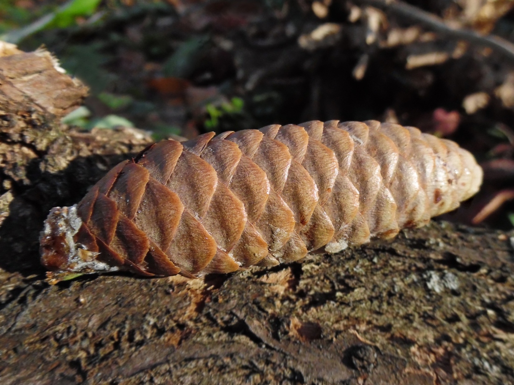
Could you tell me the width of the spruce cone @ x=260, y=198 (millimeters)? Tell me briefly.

37 millimetres or so.

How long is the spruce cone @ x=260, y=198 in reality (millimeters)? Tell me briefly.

About 120 millimetres, I think.

